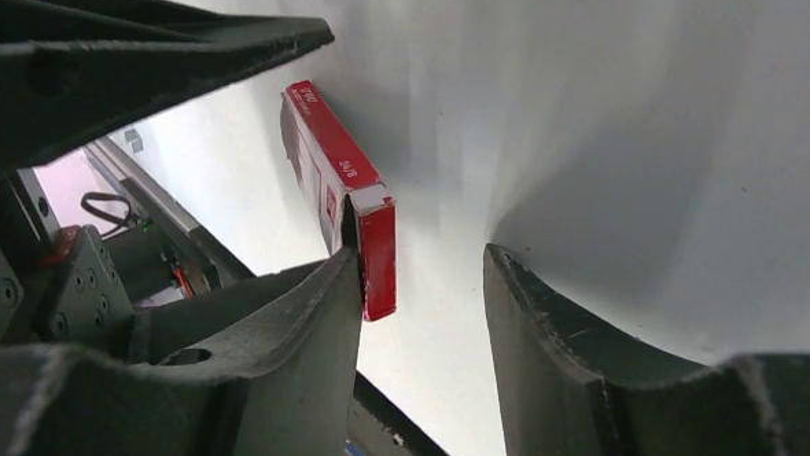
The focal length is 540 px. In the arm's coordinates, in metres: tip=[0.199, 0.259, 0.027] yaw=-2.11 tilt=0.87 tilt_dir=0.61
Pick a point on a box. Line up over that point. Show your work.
Box: at (338, 179)
Spot straight below the gripper: (424, 253)
Error right in the image ≈ -0.019 m
Error up in the image ≈ 0.021 m
Image right, in the arm's axes = (cos(yaw), sin(yaw)) = (cos(-2.11), sin(-2.11)) = (-0.513, -0.858)
Image up, in the arm's axes = (-sin(yaw), cos(yaw)) = (0.858, -0.513)
Move = error right * image right + error up * image up = -0.019 * (-0.513, -0.858) + 0.021 * (0.858, -0.513) = (0.028, 0.006) m
Goal = tip + move = (0.199, 0.259) + (0.028, 0.006) = (0.227, 0.265) m
Length of the move = sqrt(0.028^2 + 0.006^2) = 0.029 m
Lined up to begin with (within 0.02 m)? 0.029 >= 0.02, so no
